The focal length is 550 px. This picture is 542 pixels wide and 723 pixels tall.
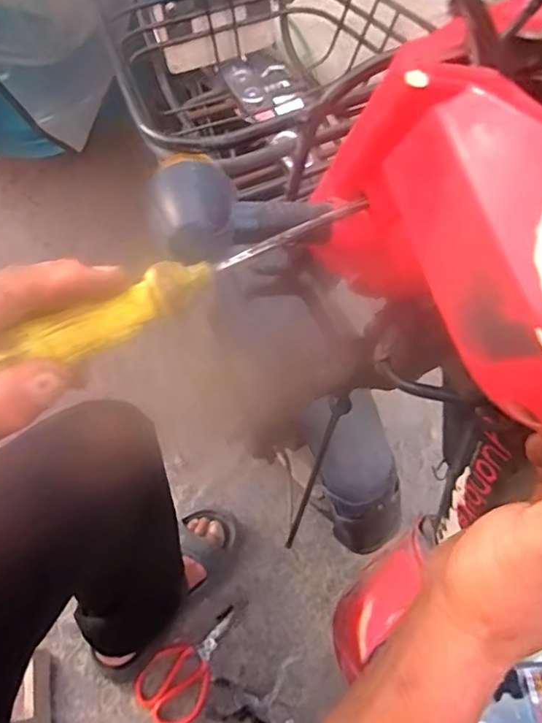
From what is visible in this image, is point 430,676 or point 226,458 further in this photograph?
point 226,458

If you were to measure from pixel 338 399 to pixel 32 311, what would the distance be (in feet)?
0.904

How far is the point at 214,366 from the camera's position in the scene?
3.440ft

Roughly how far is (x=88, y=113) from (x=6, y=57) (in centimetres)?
12.7

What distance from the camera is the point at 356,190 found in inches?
10.58

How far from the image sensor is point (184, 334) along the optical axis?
3.465ft

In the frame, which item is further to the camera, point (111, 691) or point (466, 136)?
point (111, 691)

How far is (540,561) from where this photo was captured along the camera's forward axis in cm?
21.2

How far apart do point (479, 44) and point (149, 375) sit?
92.8 cm

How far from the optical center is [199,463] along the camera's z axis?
39.30 inches

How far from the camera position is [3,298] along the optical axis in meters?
0.225

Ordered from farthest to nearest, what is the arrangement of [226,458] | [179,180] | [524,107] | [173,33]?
[226,458] → [173,33] → [179,180] → [524,107]

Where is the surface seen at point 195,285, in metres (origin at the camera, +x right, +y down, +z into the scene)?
(-0.035, -0.035, 0.253)

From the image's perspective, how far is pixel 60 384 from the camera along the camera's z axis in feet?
0.765

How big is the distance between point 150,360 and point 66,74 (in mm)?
498

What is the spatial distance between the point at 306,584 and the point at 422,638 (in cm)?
69.0

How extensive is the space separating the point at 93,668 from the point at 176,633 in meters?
0.134

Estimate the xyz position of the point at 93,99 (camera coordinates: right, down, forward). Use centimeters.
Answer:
(-26.7, -39.3, 81.9)

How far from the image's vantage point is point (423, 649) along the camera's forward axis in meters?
0.248

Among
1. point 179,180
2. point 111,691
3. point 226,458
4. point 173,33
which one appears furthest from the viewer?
point 226,458

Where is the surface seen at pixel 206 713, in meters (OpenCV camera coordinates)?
(-0.096, 0.518, 0.818)

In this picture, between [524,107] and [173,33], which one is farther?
[173,33]

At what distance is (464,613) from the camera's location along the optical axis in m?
0.234
